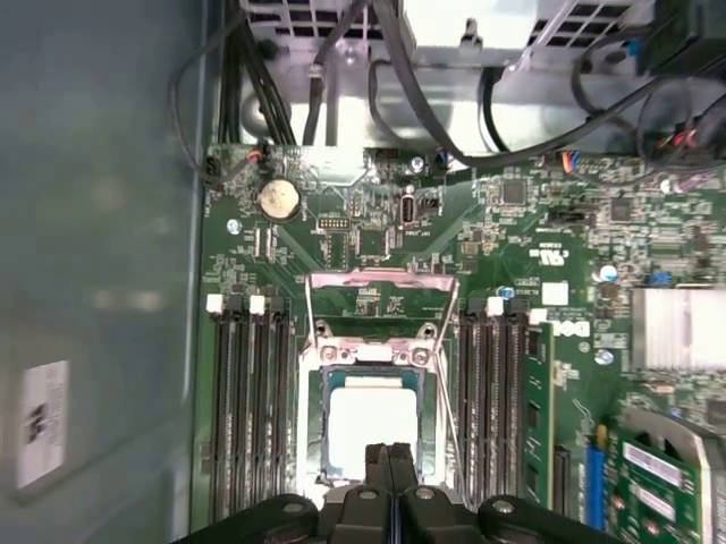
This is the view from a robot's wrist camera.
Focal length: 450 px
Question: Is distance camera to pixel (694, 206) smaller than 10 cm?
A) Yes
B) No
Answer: B)

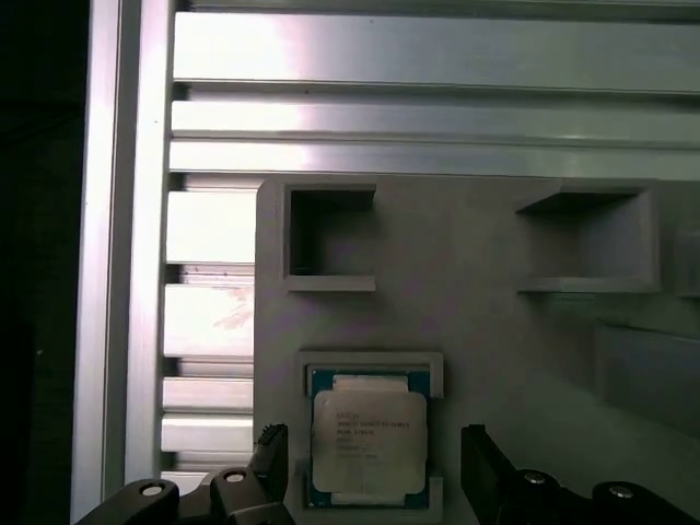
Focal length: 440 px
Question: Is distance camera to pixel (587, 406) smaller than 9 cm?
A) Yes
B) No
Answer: B)

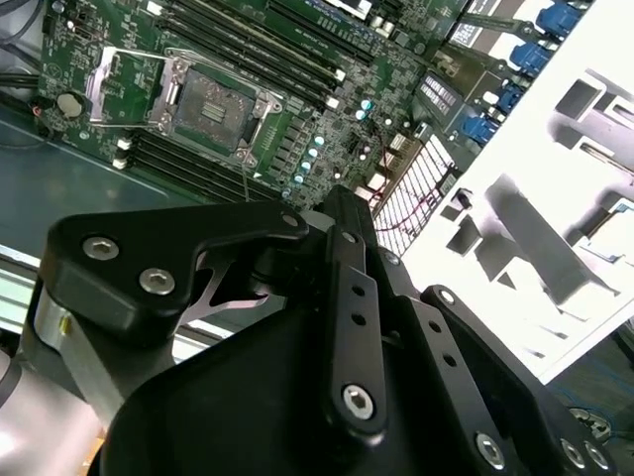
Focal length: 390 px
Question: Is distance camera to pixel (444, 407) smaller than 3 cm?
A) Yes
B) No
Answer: B)

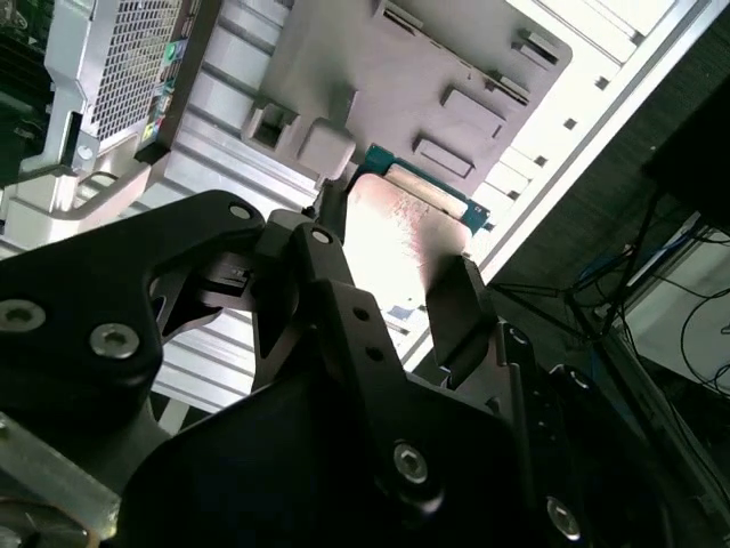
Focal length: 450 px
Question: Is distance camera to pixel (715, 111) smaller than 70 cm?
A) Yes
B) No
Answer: B)

